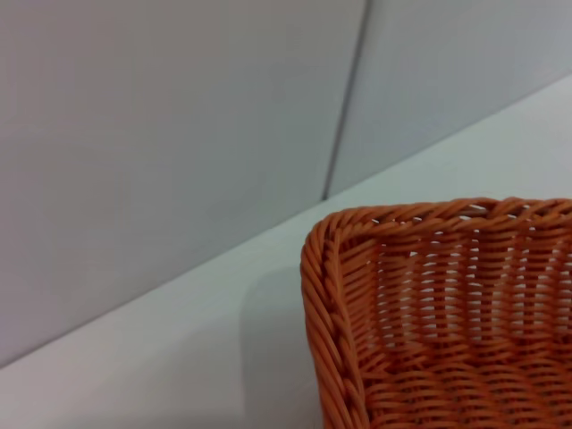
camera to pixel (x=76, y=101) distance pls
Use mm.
200 mm.

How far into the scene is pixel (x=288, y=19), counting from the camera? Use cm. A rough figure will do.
Its depth is about 24 cm.

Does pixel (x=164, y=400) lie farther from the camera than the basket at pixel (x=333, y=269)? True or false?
True

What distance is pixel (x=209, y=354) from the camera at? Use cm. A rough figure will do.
I'd estimate 29 cm.

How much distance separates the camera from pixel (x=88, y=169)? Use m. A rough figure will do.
That's 0.23 m.

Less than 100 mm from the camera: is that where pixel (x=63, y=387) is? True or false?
False

